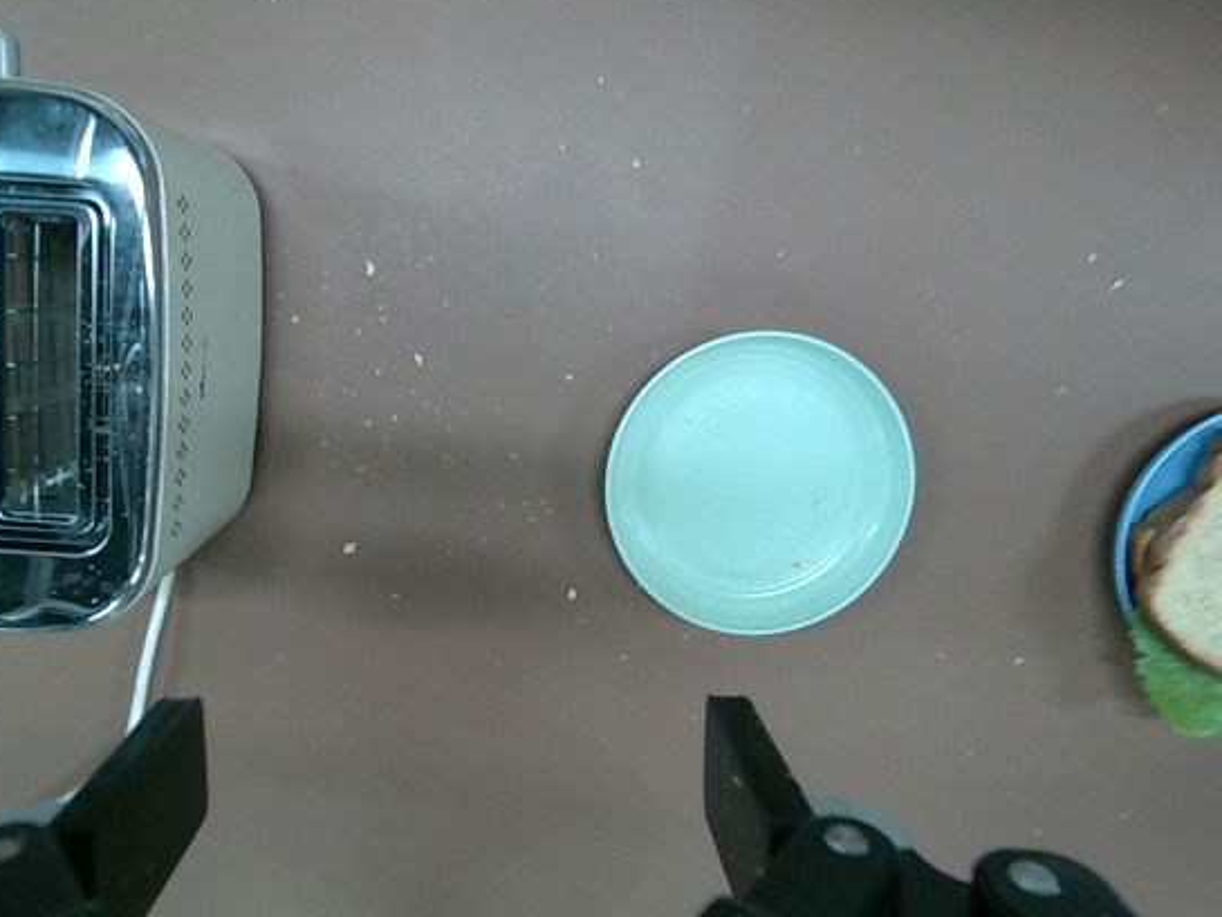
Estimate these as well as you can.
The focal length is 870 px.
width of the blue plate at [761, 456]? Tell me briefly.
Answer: It measures about 199mm.
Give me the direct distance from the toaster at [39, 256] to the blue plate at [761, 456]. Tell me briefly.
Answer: The distance is about 430mm.
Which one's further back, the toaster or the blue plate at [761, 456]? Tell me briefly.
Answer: The blue plate, by depth.
